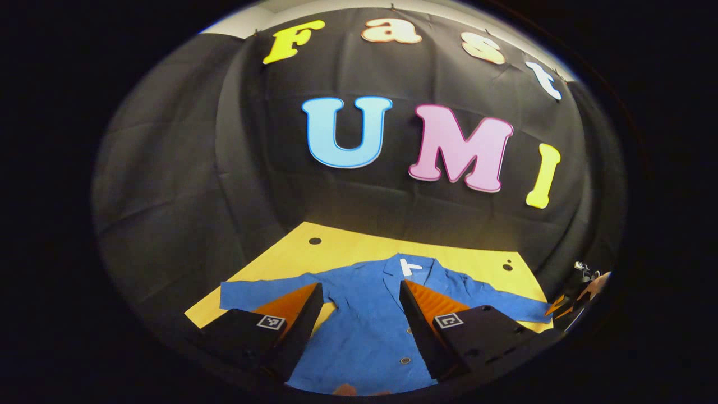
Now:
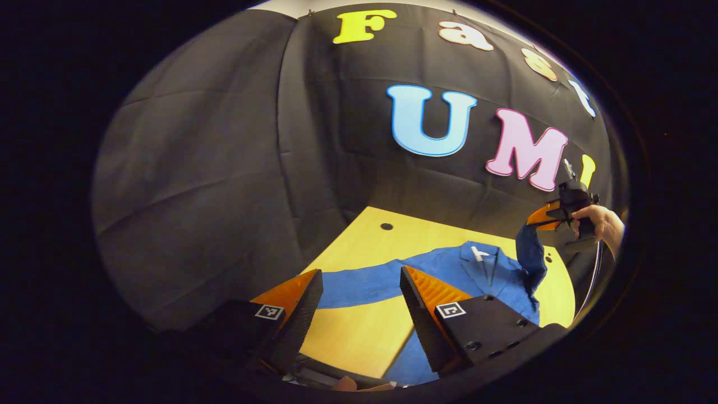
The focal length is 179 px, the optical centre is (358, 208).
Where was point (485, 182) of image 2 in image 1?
[412, 190]
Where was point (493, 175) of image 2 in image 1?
[418, 181]
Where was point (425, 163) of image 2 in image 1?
[344, 176]
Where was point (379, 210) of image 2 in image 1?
[314, 224]
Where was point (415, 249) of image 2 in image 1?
[336, 263]
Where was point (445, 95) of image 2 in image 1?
[358, 102]
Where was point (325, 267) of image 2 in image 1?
[246, 278]
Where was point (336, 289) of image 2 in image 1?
[254, 298]
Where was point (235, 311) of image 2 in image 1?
on the gripper
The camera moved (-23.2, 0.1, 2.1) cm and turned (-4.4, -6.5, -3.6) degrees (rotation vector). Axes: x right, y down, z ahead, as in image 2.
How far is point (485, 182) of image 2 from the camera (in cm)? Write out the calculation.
Match in image 1: (412, 190)
Lens distortion: too large to triangulate
Estimated depth ≈ 59.8 cm
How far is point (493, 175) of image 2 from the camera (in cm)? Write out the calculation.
Match in image 1: (418, 181)
Lens distortion: too large to triangulate
Estimated depth ≈ 56.9 cm
